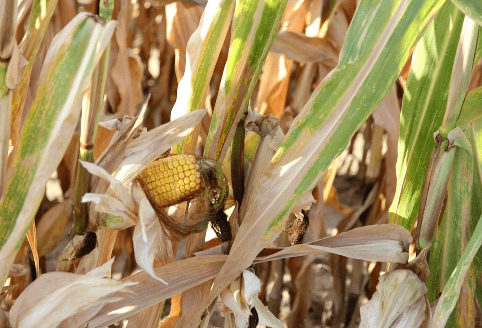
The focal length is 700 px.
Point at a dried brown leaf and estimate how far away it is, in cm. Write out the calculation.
Position in the image: (305, 48)
Edge pixels: (274, 40), (338, 57)
Size in pixels = sqrt((338 - 274)^2 + (57 - 40)^2) = 66 px
Real size: about 11.2 cm
Depth = focal length * real size / size in pixels = 700 * 11.2 / 66 = 118.8 cm
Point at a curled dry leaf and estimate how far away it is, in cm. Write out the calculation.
Position in the image: (353, 245)
Edge pixels: (259, 254), (411, 239)
Size in pixels = sqrt((411 - 259)^2 + (254 - 239)^2) = 153 px
Real size: about 17.4 cm
Depth = focal length * real size / size in pixels = 700 * 17.4 / 153 = 79.6 cm
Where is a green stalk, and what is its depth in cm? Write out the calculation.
Position in the image: (89, 138)
Edge pixels: (75, 233), (107, 0)
Size in pixels = sqrt((107 - 75)^2 + (233 - 0)^2) = 235 px
Real size: about 22.5 cm
Depth = focal length * real size / size in pixels = 700 * 22.5 / 235 = 67.0 cm
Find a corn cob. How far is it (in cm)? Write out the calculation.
Position in the image: (186, 187)
Edge pixels: (149, 165), (230, 230)
Size in pixels = sqrt((230 - 149)^2 + (230 - 165)^2) = 104 px
Real size: about 10.7 cm
Depth = focal length * real size / size in pixels = 700 * 10.7 / 104 = 72.0 cm
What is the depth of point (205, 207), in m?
0.75
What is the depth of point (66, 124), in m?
0.64
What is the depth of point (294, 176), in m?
0.74
